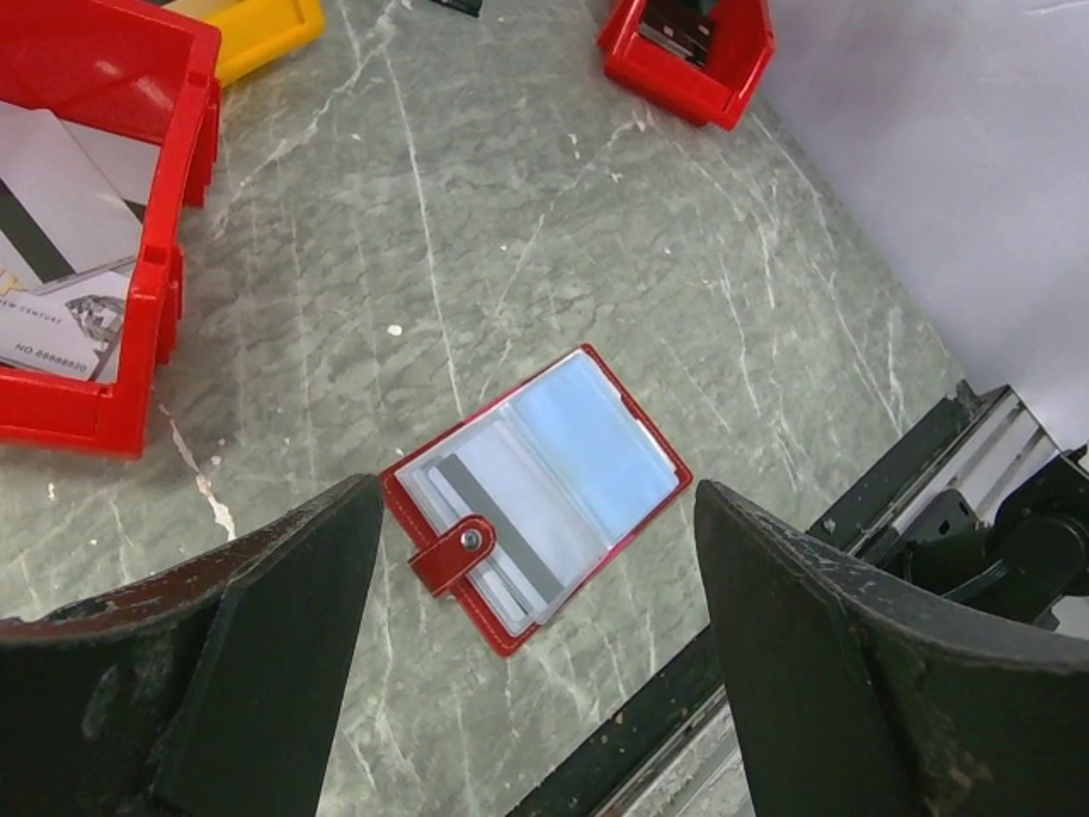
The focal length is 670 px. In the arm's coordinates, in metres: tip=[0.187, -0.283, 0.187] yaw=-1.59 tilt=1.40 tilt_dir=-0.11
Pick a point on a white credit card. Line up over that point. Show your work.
White credit card: pixel (70, 228)
Going straight down, the gripper lands at: (365, 631)
Gap right in the picture ≈ -0.155 m
Gap up in the picture ≈ 0.152 m
Picture right, in the arm's axes = (cos(yaw), sin(yaw)) = (cos(-1.59), sin(-1.59)) = (-0.019, -1.000)
Picture up, in the arm's axes = (-sin(yaw), cos(yaw)) = (1.000, -0.019)
Move = gap right × picture right + gap up × picture up = -0.155 × (-0.019, -1.000) + 0.152 × (1.000, -0.019) = (0.155, 0.152) m
New position = tip + move = (0.187, -0.283) + (0.155, 0.152) = (0.342, -0.131) m
Distance to move = √(0.155² + 0.152²) = 0.217 m
Lined up to begin with (within 0.02 m)? 0.217 ≥ 0.02, so no
